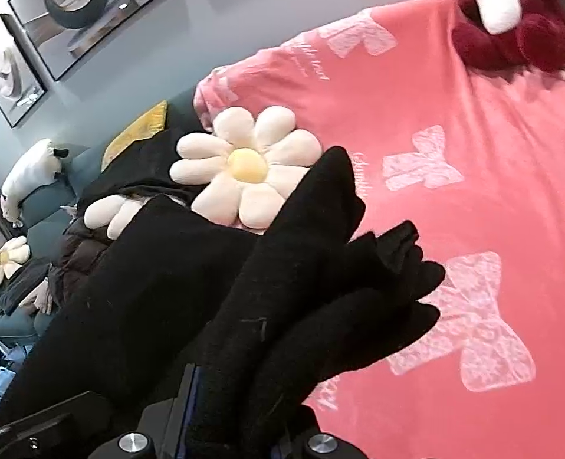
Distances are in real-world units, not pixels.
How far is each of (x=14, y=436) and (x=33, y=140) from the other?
244.3 cm

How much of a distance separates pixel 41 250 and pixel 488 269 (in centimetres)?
242.6

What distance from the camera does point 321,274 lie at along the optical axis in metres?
0.11

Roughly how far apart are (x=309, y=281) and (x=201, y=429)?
0.05m

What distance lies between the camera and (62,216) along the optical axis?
1883 mm

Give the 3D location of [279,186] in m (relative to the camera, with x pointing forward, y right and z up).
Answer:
(1.129, -0.007, 0.133)

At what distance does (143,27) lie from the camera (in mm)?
1390

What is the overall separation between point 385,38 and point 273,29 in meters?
0.45

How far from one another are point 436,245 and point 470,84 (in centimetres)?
63.3

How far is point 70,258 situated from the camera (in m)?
1.07

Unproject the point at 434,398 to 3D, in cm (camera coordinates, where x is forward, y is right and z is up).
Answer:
(38.0, 19.3, -19.5)

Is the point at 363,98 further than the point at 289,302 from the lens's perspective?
Yes

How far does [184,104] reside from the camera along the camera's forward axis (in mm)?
1428

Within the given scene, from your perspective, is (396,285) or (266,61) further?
(266,61)

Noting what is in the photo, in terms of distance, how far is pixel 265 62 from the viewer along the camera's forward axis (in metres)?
1.26

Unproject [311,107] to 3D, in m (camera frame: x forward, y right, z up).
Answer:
(1.221, 0.109, 0.429)

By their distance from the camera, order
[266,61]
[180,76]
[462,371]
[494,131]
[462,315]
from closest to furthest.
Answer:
[462,371], [462,315], [494,131], [266,61], [180,76]

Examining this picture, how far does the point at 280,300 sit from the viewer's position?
0.10 meters

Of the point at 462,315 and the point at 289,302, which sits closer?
the point at 289,302

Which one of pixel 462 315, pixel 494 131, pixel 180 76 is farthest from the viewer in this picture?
pixel 180 76

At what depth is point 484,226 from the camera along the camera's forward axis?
628 millimetres

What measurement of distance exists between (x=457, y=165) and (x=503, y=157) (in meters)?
0.13

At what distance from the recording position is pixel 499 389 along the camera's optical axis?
35.1cm
